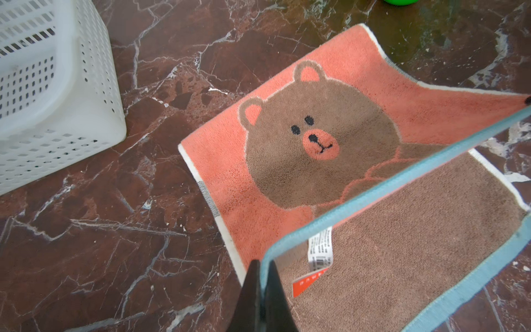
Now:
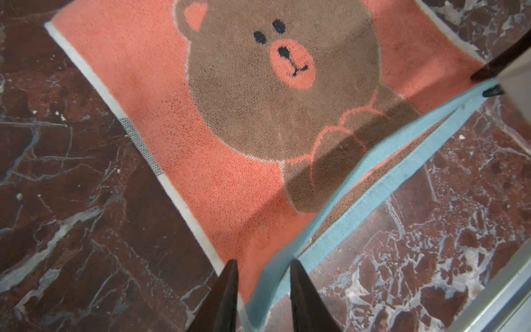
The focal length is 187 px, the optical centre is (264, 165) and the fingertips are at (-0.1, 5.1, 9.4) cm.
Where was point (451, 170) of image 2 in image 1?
[519, 304]
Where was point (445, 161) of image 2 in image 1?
[511, 294]
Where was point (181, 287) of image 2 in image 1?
out of view
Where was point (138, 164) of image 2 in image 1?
[232, 270]
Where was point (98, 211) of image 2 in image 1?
[201, 307]
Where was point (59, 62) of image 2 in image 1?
[185, 188]
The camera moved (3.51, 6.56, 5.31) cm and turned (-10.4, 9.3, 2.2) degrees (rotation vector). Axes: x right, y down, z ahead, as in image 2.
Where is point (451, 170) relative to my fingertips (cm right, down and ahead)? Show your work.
Match in image 1: (519, 304)
Lens distortion: small, but non-square pixels can throw off triangulation
Estimated depth ≈ 15.7 cm
Right of the camera = (x − centre x) × depth ÷ focal length = (451 − 264) × 15.7 ÷ 187 = 15.7 cm
Down from the camera = (y − centre y) × depth ÷ focal length = (170 − 165) × 15.7 ÷ 187 = 0.4 cm
From the fingertips = (right, down, depth) − fingertips = (15.7, 0.4, 15.7) − (-0.1, 5.1, 9.4) = (15.8, -4.7, 6.3) cm
Between the fingers? no
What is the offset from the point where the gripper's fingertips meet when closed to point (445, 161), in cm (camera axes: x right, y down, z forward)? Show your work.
Match in image 1: (511, 294)
Lens distortion: small, but non-square pixels can throw off triangulation
Estimated depth ≈ 15.8 cm
Right of the camera ≈ 15.4 cm
Down from the camera ≈ -0.2 cm
From the fingertips = (right, down, depth) − fingertips = (15.4, -0.2, 15.8) − (-0.1, 5.1, 9.4) = (15.5, -5.3, 6.4) cm
Between the fingers? no
